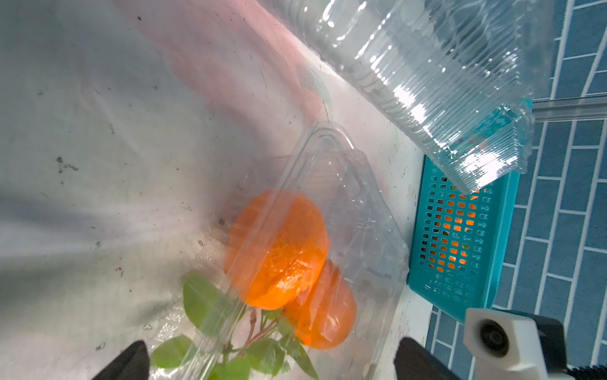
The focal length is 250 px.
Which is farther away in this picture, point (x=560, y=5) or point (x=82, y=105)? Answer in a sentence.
It would be point (x=560, y=5).
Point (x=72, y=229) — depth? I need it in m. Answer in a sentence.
It's 0.093 m away.
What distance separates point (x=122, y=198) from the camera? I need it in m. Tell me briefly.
Roughly 0.106 m.
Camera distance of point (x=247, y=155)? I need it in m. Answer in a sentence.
It's roughly 0.159 m from the lens.
